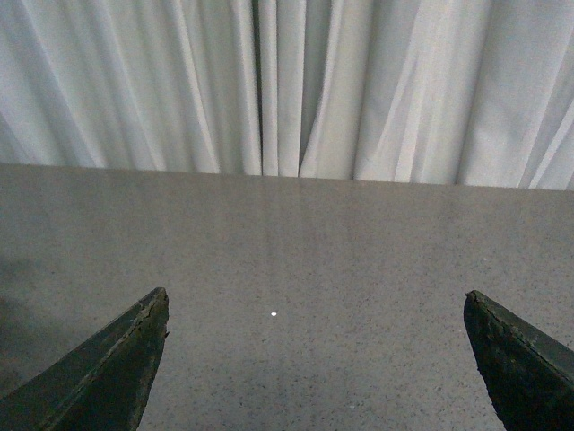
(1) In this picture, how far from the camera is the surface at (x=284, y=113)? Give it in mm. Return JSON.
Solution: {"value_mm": 609}
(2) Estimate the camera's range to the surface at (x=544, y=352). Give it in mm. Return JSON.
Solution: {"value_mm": 72}
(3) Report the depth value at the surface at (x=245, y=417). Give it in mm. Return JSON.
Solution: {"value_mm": 295}
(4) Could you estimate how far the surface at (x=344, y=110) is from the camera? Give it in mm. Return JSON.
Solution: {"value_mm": 610}
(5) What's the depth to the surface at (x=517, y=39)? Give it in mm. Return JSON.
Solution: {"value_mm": 484}
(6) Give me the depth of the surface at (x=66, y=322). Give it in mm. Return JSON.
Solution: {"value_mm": 392}
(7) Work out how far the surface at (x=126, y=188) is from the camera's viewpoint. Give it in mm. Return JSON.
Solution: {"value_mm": 676}
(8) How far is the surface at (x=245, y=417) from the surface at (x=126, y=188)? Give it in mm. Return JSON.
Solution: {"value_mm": 518}
